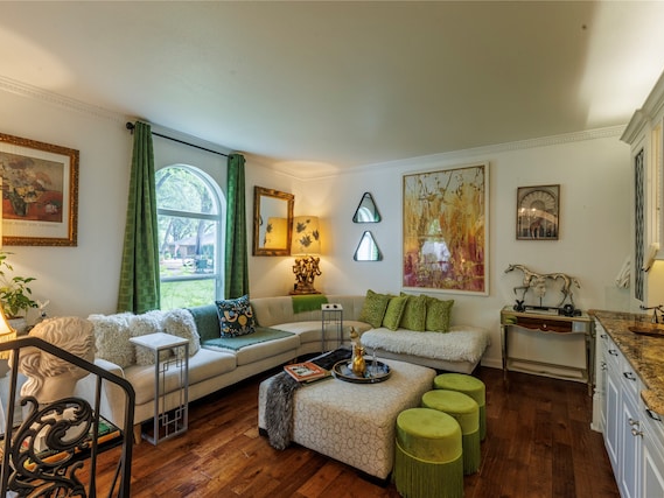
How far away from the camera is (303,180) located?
18.3ft

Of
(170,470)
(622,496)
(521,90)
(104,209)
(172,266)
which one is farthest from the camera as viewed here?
(172,266)

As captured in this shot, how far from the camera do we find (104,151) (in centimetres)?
316

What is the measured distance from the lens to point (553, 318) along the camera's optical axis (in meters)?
3.40

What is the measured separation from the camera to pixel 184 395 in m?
2.64

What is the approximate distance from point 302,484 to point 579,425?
2.30 meters

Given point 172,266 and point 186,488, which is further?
point 172,266

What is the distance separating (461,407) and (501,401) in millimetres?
1314

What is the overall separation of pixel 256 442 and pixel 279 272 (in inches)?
113

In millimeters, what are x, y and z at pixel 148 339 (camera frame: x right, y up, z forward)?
(-1406, -699, 2576)

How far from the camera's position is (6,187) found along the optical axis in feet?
8.41

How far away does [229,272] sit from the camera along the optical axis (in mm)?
4263

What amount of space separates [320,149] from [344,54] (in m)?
2.07

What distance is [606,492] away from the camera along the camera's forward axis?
6.47ft

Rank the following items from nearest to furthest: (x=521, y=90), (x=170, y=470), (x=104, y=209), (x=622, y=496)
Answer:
(x=622, y=496) → (x=170, y=470) → (x=521, y=90) → (x=104, y=209)

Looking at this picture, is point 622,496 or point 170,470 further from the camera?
point 170,470

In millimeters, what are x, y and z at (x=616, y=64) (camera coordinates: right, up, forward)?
(1903, 1232, 2247)

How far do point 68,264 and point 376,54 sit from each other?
3.02 m

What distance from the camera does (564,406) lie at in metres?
3.06

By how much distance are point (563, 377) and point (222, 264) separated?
13.7ft

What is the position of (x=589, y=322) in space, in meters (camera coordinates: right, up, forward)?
(2.50, -0.71, 3.26)

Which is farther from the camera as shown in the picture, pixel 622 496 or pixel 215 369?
pixel 215 369

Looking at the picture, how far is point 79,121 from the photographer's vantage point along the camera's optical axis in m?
2.99
